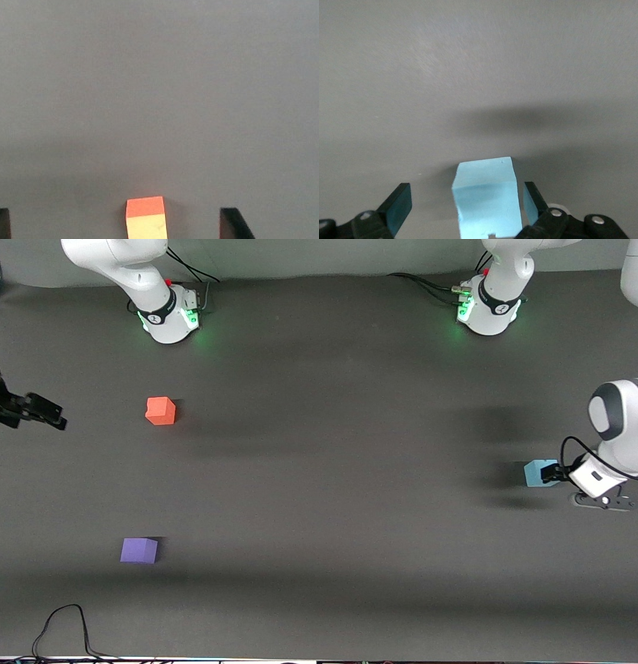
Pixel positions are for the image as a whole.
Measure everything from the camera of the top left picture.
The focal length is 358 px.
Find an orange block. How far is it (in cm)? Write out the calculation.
Pixel: (147, 225)
Edges: (125, 227), (166, 223)
Size in the image = √((166 − 125)² + (227 − 223)²) = 41 px
Physical size ≈ 6.3 cm
Distance from the camera = focal length × physical size ÷ size in the image = 358 × 6.3 ÷ 41 = 55.0 cm
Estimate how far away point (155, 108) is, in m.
0.58
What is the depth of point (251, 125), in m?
0.58
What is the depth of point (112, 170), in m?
0.60
